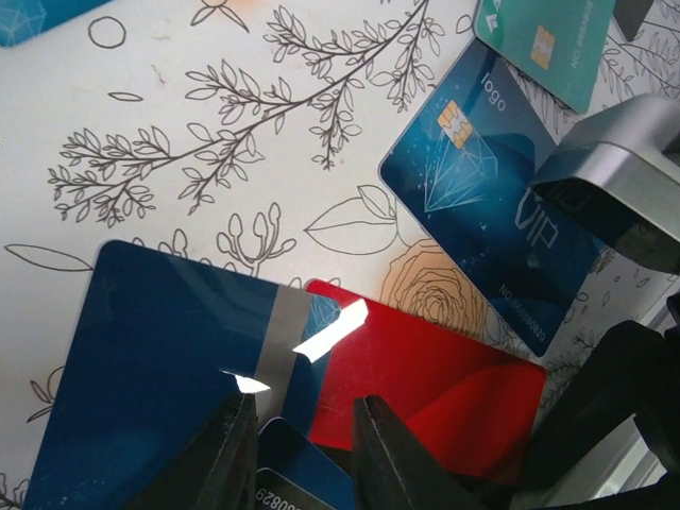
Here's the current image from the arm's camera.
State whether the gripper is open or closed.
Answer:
The gripper is open, with a gap between its two black fingers.
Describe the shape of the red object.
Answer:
Rectangular with rounded corners
According to the camera on the gripper, do we move up or down to point at the teal card at (546, 43)?
Answer:
up
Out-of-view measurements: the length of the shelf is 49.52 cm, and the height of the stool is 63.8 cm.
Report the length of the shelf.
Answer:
The shelf is 49.52 cm long.
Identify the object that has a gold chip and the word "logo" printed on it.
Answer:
It is a blue VIP card.
